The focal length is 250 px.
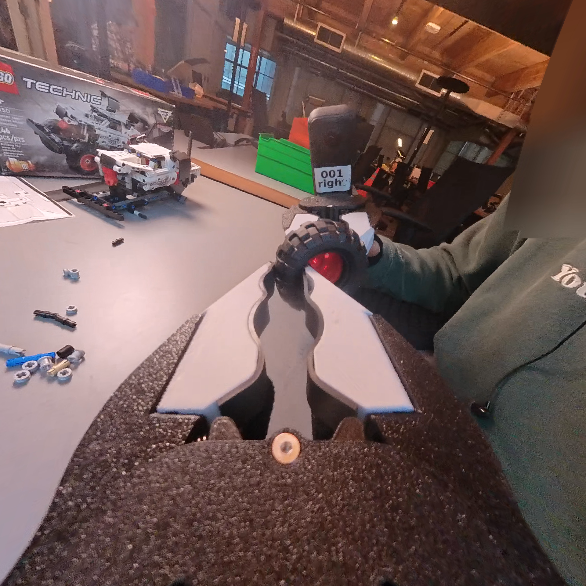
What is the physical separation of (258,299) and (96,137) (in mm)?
503

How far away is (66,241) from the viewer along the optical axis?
28.6 cm

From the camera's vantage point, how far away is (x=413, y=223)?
98.9 centimetres

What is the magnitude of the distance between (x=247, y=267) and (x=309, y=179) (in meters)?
0.50

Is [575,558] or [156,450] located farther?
[575,558]

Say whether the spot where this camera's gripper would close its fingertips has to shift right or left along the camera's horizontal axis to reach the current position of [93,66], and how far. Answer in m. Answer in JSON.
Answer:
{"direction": "left", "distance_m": 0.409}

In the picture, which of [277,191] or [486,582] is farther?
[277,191]

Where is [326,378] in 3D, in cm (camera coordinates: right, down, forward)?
(1.0, 2.5, 7.2)

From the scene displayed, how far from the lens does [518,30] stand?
8.791ft

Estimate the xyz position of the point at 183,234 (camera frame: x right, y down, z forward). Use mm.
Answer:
(-172, -91, 385)

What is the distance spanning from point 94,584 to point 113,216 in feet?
1.32

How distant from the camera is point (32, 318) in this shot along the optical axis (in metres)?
0.20

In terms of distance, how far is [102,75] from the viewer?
1.709 feet

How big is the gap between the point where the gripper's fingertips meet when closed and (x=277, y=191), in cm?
57.2

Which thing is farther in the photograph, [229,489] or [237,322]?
[237,322]

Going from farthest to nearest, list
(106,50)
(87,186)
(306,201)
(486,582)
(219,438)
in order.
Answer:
(106,50) → (87,186) → (306,201) → (219,438) → (486,582)

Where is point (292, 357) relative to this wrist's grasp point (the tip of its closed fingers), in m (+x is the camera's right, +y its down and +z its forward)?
(-0.001, 0.082, 0.105)

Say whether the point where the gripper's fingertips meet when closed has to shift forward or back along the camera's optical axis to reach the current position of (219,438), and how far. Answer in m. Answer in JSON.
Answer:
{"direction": "back", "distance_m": 0.095}

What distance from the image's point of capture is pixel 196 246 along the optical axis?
37.0 centimetres

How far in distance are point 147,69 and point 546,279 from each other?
144.00 inches

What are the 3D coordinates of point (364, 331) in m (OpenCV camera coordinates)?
(0.026, 0.014, 0.089)

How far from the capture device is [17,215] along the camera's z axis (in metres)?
0.29

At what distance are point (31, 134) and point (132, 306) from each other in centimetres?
33.5

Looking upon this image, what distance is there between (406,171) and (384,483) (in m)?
5.20

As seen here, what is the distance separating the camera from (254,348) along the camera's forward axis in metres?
0.08

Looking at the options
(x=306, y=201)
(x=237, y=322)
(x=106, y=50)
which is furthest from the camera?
(x=106, y=50)

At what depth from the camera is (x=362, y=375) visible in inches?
2.85
